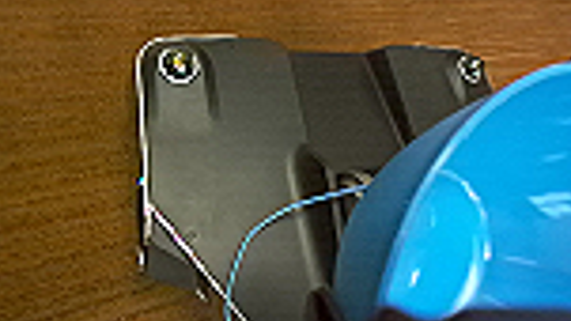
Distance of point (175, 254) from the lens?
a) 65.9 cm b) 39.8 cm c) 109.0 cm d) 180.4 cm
b
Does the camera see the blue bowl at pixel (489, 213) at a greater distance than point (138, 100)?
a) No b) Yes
a
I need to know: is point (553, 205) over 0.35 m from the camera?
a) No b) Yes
a
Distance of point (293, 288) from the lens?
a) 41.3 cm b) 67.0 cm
a
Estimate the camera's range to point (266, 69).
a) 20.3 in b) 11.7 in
a
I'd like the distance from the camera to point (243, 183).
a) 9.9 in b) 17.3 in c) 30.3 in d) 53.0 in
b
